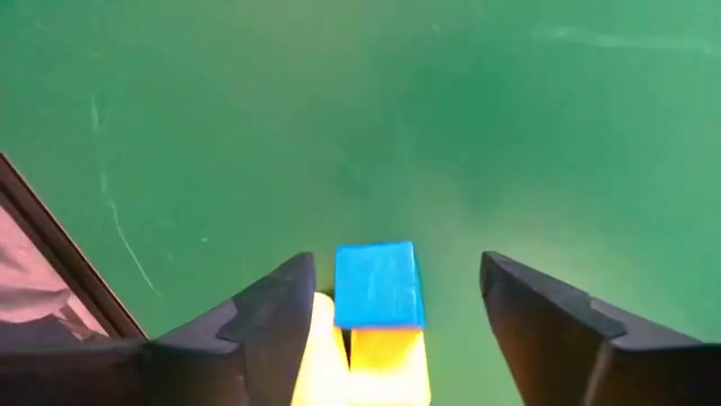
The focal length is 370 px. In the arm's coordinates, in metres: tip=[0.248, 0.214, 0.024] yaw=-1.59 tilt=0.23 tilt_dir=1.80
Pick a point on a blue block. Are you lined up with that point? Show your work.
Blue block: pixel (379, 302)
Spot straight below the gripper: (415, 219)
Gap right in the picture ≈ -0.009 m
Gap up in the picture ≈ -0.023 m
Picture right, in the arm's axes = (cos(yaw), sin(yaw)) = (cos(-1.59), sin(-1.59)) = (-0.019, -1.000)
Picture up, in the arm's axes = (-sin(yaw), cos(yaw)) = (1.000, -0.019)
Move = gap right × picture right + gap up × picture up = -0.009 × (-0.019, -1.000) + (-0.023) × (1.000, -0.019) = (-0.023, 0.009) m
Goal = tip + move = (0.248, 0.214) + (-0.023, 0.009) = (0.225, 0.223) m
Length of the move = √((-0.023)² + 0.009²) = 0.025 m
Lined up (within 0.02 m)? 0.025 ≥ 0.02, so no
